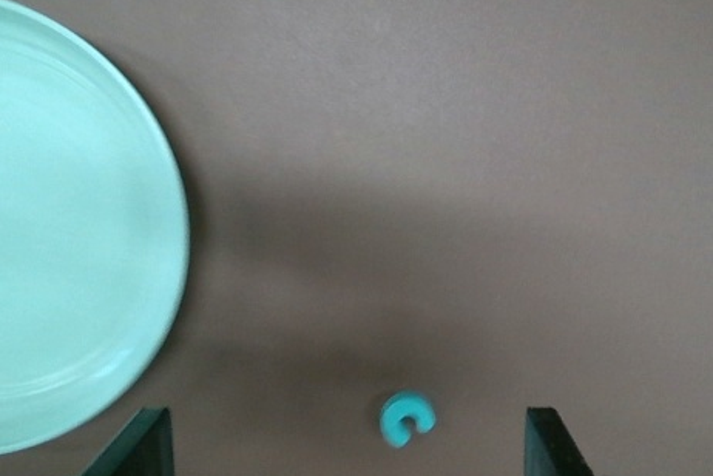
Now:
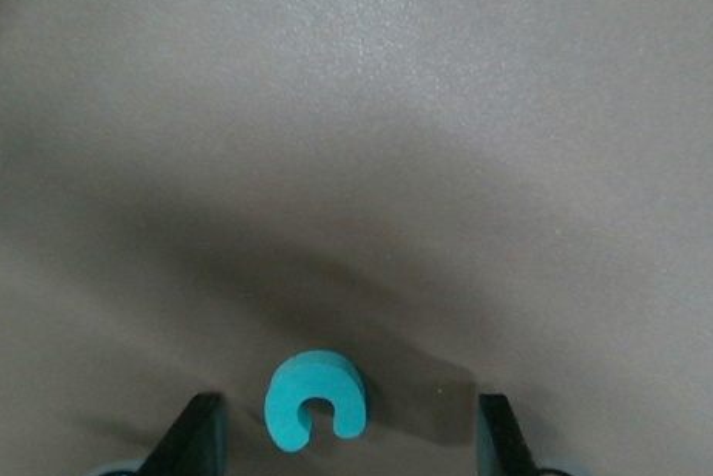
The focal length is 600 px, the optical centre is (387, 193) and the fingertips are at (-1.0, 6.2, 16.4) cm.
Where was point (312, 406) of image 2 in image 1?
[405, 421]
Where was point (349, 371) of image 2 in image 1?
[422, 397]
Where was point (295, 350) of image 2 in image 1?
[390, 394]
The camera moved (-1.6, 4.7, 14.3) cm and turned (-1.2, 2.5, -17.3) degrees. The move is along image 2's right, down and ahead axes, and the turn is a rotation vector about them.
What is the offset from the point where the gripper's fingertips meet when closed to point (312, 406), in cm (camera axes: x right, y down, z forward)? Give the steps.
Match in image 1: (405, 421)
Lens distortion: small
Without the rotation = (405, 421) rotated by (1.2, -2.5, 17.3) degrees = (313, 399)
Disparity in y = 399 - 406 = -7 px, too small to triangulate
Estimated depth: about 15.5 cm
Right of the camera = (x - centre x) * depth / focal length = (312 - 387) * 15.5 / 600 = -1.9 cm
Down from the camera = (y - centre y) * depth / focal length = (406 - 193) * 15.5 / 600 = 5.5 cm
From the fingertips = (right, down, depth) - fingertips = (-1.9, 5.5, 15.5) - (-1.0, 6.2, 16.4) = (-0.9, -0.7, -0.9) cm
Between the fingers? yes
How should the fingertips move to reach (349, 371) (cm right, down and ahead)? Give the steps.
Match in image 1: (422, 397)
Lens distortion: small, but there's too little parallax to triangulate reliably
Estimated depth: about 15.0 cm
Right of the camera = (x - centre x) * depth / focal length = (349 - 387) * 15.0 / 600 = -0.9 cm
Down from the camera = (y - centre y) * depth / focal length = (371 - 193) * 15.0 / 600 = 4.5 cm
From the fingertips = (right, down, depth) - fingertips = (-0.9, 4.5, 15.0) - (-1.0, 6.2, 16.4) = (0.1, -1.7, -1.4) cm
Between the fingers? no
